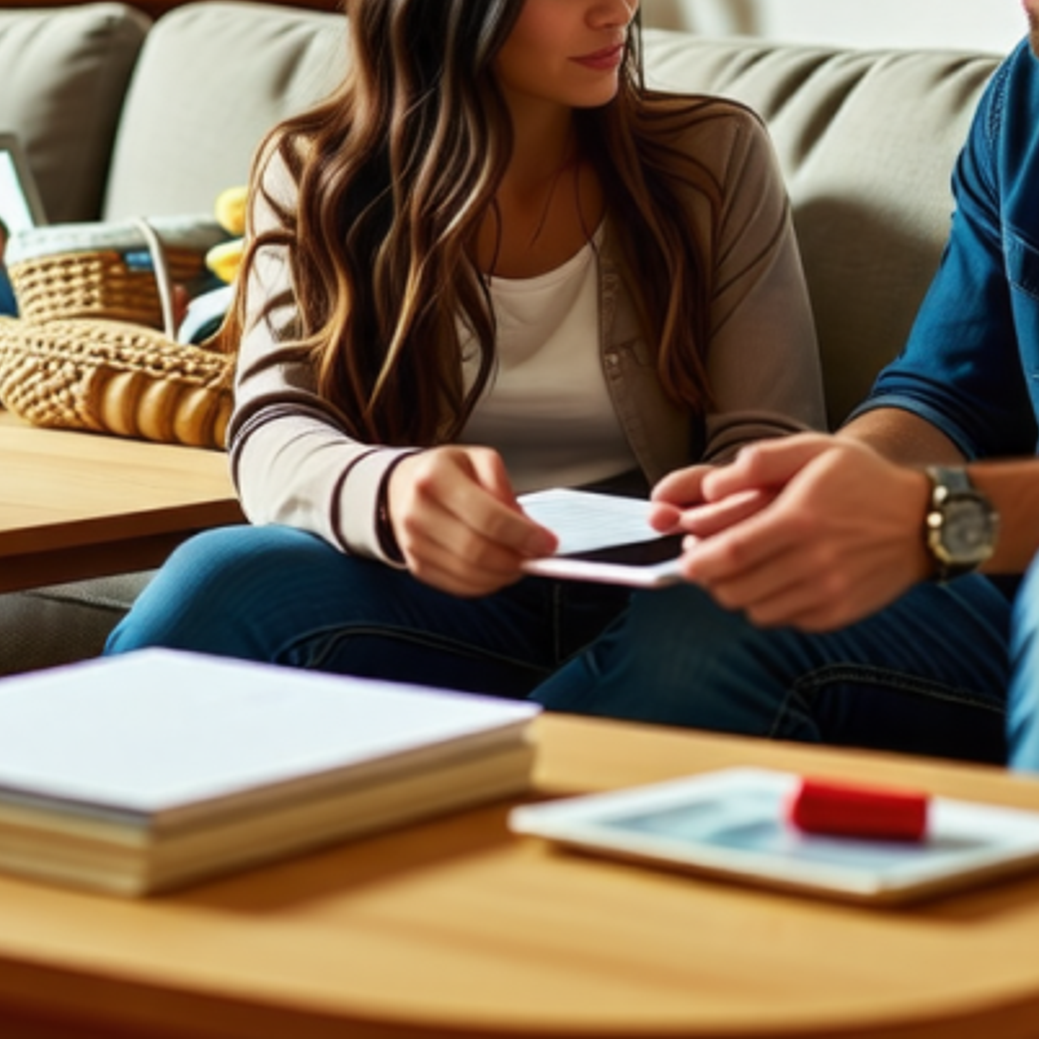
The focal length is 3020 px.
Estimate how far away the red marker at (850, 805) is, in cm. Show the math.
Edge pixels: (787, 803), (929, 821)
Real size parallel to the image plane ≈ 5.9 cm
Apparent size = √((929 − 787)² + (821 − 803)²) = 143 px
Depth = focal length × real size / apparent size = 3020 × 5.9 / 143 = 124.6 cm
